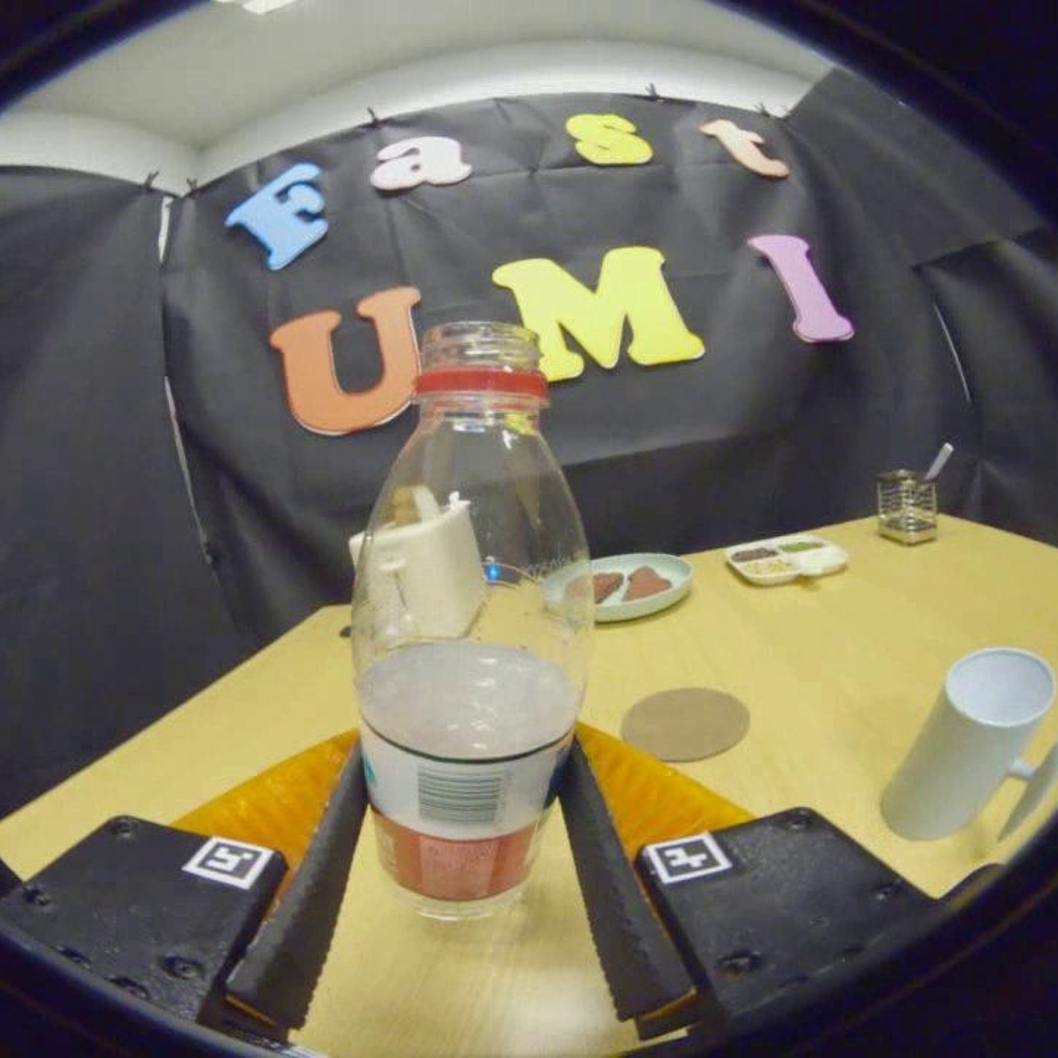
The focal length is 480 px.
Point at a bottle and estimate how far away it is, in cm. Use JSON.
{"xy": [475, 597], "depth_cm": 10.0}
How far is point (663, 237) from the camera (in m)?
0.729
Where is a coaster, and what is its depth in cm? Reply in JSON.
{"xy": [684, 725], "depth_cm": 27.1}
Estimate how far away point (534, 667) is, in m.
0.103
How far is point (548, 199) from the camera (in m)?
0.762
